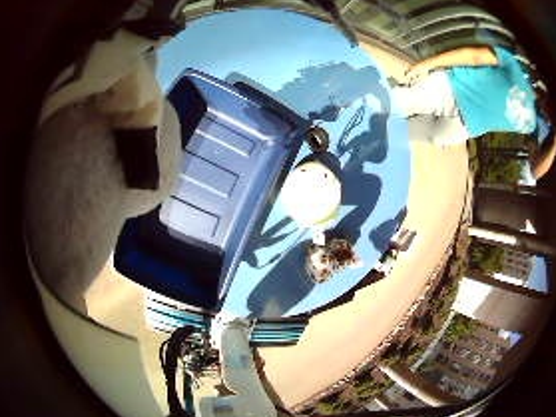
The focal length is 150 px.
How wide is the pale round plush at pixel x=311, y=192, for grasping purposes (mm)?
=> ~119 mm
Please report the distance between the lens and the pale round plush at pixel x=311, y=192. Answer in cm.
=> ~28.4 cm
